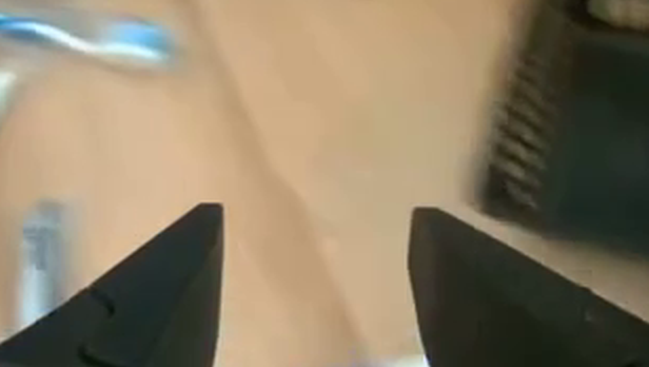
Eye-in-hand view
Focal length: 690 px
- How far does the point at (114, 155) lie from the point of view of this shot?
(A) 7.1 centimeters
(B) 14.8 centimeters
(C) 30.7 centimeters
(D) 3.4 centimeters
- (C) 30.7 centimeters
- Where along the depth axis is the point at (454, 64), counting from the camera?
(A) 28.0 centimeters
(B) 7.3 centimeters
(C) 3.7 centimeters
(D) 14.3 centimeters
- (A) 28.0 centimeters
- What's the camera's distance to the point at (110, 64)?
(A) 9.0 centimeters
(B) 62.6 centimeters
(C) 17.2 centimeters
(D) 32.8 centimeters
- (D) 32.8 centimeters
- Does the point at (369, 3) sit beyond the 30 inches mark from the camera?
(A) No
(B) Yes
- (A) No
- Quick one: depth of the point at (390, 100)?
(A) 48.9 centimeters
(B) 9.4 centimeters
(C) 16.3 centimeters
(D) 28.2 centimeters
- (D) 28.2 centimeters
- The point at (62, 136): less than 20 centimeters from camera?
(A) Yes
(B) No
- (B) No
